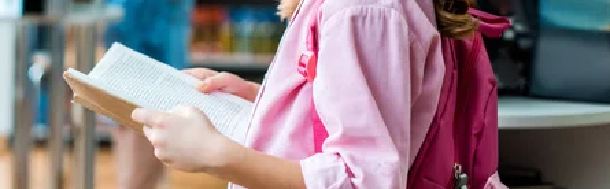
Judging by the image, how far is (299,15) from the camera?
4.44 feet

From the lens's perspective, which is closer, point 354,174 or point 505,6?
point 354,174

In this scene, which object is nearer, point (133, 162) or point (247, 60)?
point (133, 162)

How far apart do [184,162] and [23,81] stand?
6.34 feet

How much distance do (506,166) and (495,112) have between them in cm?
90

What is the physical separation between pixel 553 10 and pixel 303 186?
1.09 meters

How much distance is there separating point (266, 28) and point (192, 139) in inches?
172

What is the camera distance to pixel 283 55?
1354 millimetres

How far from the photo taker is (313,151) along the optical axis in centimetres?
134

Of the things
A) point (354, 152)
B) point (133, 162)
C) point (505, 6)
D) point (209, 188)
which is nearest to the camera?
point (354, 152)

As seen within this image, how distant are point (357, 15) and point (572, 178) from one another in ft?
4.05

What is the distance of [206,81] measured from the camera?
5.31 ft

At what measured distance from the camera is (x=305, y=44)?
4.34 feet

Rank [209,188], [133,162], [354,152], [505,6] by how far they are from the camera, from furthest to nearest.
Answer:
[209,188] > [133,162] > [505,6] > [354,152]

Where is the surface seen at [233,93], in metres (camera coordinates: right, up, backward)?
(-0.10, 0.00, -1.66)

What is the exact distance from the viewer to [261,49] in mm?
5669

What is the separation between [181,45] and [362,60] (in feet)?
8.29

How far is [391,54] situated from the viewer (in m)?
1.26

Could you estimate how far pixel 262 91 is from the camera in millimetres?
1384

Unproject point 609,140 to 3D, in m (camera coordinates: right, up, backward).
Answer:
(0.57, -0.09, -2.33)

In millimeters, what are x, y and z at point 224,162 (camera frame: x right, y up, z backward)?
(-83, -70, -1268)

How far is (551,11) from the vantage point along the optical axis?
2238 millimetres

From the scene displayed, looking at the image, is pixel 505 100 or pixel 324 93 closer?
pixel 324 93
